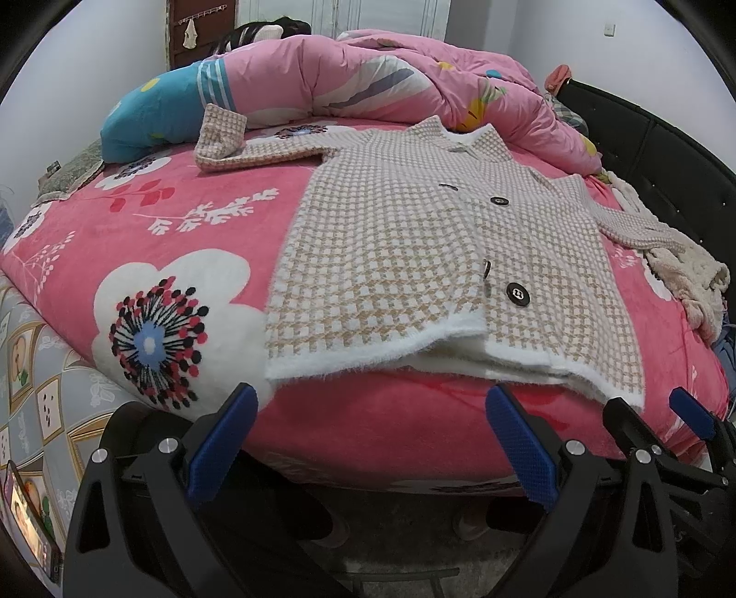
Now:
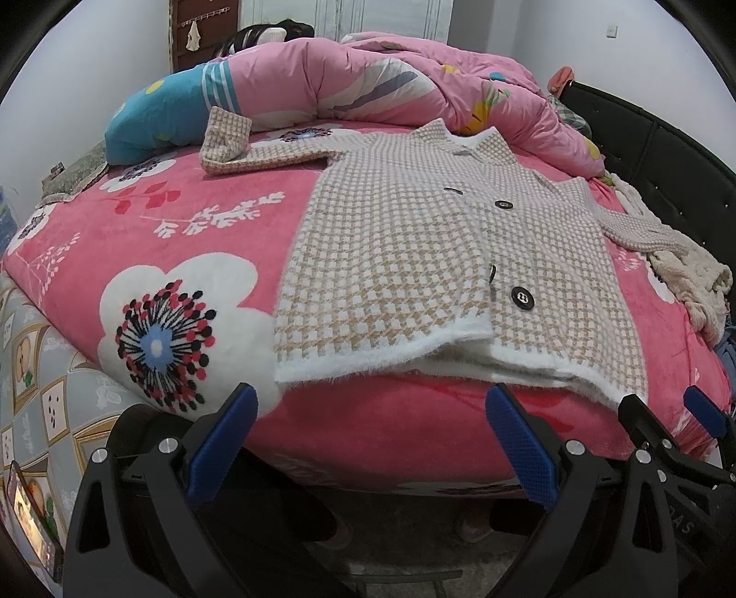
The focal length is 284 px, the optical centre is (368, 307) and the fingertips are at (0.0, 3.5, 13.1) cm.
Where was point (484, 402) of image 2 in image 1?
[482, 401]
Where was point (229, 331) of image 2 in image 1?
[221, 328]
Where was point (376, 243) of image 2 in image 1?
[370, 239]
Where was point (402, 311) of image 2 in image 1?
[395, 307]
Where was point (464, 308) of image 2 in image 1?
[458, 304]
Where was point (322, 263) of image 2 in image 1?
[314, 260]
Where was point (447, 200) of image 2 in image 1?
[441, 196]
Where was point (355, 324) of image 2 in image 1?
[347, 320]
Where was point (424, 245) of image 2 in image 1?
[418, 241]
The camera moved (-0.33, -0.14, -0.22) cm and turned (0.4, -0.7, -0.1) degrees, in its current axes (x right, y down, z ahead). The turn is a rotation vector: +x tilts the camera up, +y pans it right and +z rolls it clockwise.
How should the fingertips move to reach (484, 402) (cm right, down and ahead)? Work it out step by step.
In image 1: (482, 401)
Lens distortion: too large to triangulate
Depth by eye ~ 19.7 cm
Right of the camera ~ 8.9 cm
Down from the camera ~ 7.3 cm
From the fingertips = (right, down, depth) - fingertips = (8.9, 7.3, 19.7) - (0.0, 3.5, 13.1) = (8.9, 3.8, 6.6) cm
Would the fingertips close on that exact spot? no
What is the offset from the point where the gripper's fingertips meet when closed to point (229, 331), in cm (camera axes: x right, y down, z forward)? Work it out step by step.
In image 1: (221, 328)
Lens distortion: too large to triangulate
Depth by eye ~ 21.0 cm
Right of the camera ~ -11.3 cm
Down from the camera ~ 2.0 cm
From the fingertips = (right, down, depth) - fingertips = (-11.3, 2.0, 21.0) - (0.0, 3.5, 13.1) = (-11.3, -1.5, 7.9) cm
Would the fingertips close on that exact spot? no
